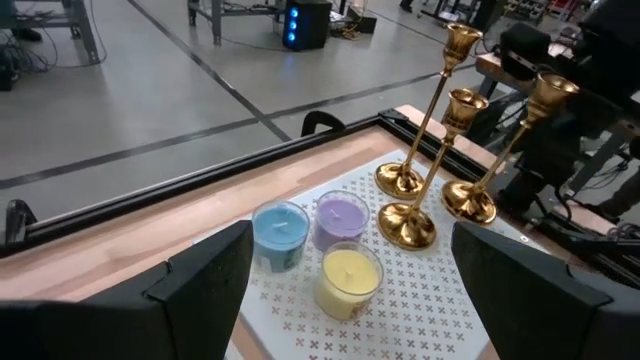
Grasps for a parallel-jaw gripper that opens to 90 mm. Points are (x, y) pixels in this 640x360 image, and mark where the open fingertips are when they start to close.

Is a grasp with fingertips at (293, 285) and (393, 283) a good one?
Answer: Yes

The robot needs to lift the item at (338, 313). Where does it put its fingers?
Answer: [[306, 269], [385, 304]]

